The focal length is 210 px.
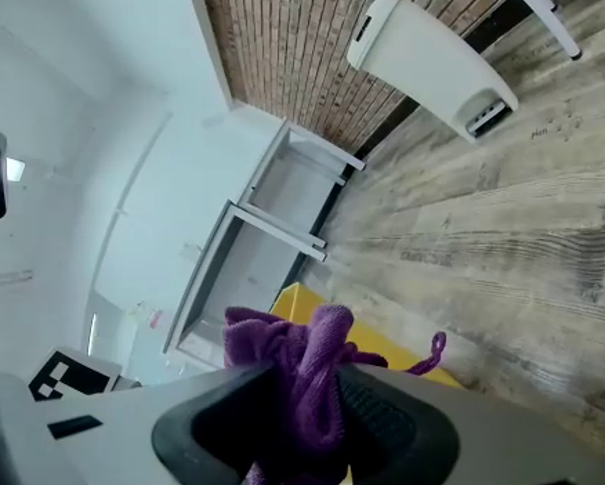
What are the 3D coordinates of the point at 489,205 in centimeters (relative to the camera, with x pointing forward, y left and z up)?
(33.6, -37.6, 8.4)

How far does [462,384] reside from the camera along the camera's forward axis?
0.222m

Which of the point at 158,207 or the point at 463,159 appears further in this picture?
the point at 158,207

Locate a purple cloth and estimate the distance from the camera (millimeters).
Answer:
[299, 368], 93 millimeters

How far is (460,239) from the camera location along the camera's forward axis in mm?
380

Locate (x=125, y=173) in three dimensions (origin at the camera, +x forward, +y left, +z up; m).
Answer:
(1.905, 1.972, 0.808)

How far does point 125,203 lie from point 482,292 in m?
2.822

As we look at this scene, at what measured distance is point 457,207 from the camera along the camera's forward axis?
42.8 cm

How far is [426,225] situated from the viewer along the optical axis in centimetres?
52.4

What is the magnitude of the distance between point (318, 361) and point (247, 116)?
94.76 inches

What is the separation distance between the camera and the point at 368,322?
56.0 centimetres

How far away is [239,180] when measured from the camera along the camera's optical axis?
1.994 m

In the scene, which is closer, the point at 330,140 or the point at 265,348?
the point at 265,348

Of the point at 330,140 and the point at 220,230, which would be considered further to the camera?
the point at 330,140

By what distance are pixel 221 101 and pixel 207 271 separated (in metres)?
1.660

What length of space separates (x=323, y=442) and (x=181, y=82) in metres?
2.664

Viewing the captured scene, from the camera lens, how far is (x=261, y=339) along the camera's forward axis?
0.102 meters

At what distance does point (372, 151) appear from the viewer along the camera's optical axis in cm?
168.3
